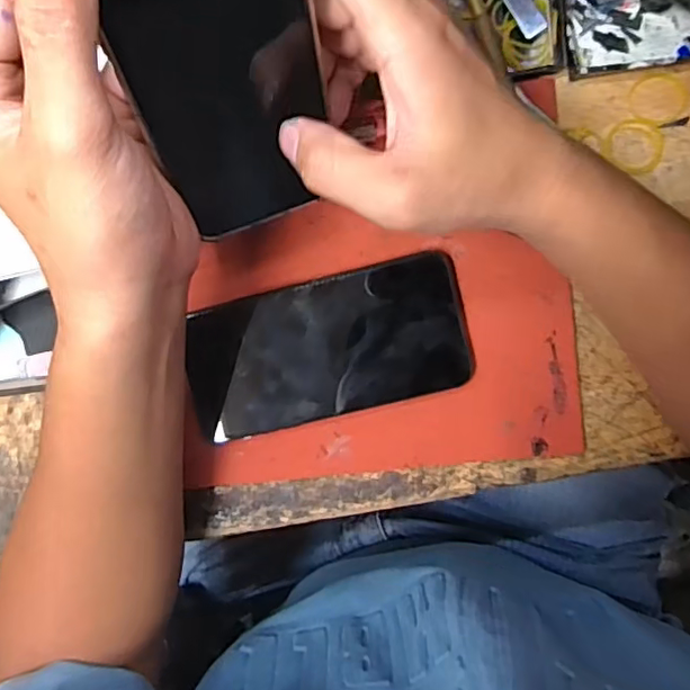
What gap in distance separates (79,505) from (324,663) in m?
0.174

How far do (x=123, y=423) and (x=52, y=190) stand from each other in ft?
0.355

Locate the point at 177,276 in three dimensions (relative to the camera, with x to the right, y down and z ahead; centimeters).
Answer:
(-6.8, -2.8, 25.6)

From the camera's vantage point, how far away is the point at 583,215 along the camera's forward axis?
0.265 m

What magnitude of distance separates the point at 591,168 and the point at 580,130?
0.094 m

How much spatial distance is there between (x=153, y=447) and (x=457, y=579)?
0.621ft

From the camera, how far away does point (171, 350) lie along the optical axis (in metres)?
0.276

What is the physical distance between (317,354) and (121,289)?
0.142 m

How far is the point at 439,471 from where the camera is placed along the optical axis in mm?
368

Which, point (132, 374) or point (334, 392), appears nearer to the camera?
point (132, 374)

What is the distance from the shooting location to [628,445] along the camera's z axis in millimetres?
360

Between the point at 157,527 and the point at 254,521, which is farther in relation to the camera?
the point at 254,521

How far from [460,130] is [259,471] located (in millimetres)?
226

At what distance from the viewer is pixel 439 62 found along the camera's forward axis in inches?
9.08

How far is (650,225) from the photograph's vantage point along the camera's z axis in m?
0.267

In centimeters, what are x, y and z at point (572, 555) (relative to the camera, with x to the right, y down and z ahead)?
(17.1, 15.8, 48.6)

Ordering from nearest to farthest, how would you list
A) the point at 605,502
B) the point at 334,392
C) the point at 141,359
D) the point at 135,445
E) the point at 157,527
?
the point at 141,359 → the point at 135,445 → the point at 157,527 → the point at 334,392 → the point at 605,502

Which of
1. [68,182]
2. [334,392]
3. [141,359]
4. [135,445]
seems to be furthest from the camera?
[334,392]

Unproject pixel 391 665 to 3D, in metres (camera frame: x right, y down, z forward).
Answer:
(0.025, 0.177, 0.353)

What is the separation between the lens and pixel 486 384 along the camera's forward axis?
35.8cm

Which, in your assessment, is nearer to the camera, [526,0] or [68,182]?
[68,182]

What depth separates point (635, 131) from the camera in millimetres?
343

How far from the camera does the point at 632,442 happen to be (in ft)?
1.180
